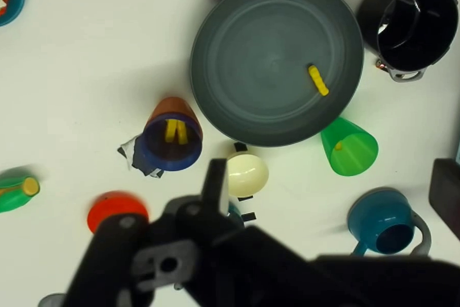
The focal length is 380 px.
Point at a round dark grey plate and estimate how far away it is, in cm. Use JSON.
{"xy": [262, 49], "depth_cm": 54.1}
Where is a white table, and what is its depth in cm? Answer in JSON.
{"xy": [52, 76], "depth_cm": 50.9}
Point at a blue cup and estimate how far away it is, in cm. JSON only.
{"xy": [173, 161], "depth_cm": 49.1}
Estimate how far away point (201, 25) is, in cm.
48.2
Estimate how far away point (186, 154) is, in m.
0.498
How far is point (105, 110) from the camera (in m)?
0.545
